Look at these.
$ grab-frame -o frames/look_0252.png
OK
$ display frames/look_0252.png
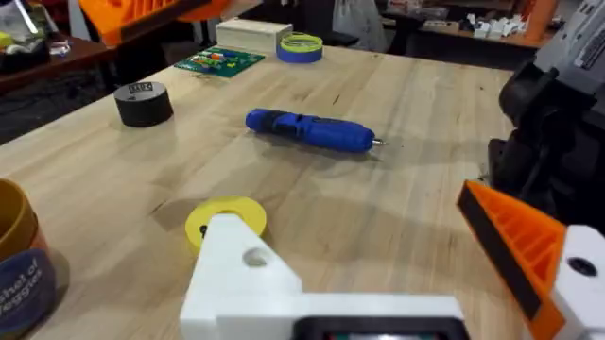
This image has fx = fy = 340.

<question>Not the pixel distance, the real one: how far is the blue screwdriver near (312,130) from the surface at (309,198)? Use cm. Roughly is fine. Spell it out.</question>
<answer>thirteen centimetres</answer>
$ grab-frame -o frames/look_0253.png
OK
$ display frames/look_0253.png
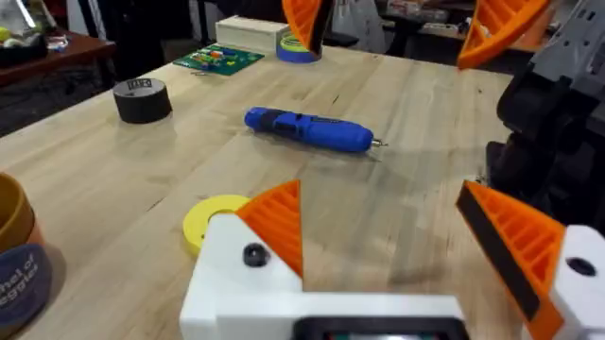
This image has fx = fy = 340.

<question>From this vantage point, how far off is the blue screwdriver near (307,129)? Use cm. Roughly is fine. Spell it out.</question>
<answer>fifty-two centimetres</answer>
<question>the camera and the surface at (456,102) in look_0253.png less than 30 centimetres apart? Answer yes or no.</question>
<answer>no</answer>
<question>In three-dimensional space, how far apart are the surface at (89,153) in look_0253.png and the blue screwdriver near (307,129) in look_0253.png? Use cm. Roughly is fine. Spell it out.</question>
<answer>thirty-three centimetres</answer>
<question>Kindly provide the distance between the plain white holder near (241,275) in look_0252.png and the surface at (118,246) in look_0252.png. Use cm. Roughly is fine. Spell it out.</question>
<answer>thirty-one centimetres</answer>
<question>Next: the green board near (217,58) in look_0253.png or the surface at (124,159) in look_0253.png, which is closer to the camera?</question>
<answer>the surface at (124,159) in look_0253.png</answer>
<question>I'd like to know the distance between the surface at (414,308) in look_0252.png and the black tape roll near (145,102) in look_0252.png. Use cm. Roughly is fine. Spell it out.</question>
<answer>fifty-eight centimetres</answer>
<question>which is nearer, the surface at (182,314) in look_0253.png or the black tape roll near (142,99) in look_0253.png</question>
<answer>the surface at (182,314) in look_0253.png</answer>
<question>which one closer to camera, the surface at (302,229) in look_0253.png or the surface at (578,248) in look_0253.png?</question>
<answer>the surface at (578,248) in look_0253.png</answer>
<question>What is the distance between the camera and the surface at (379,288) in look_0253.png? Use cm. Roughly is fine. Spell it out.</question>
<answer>thirty-four centimetres</answer>
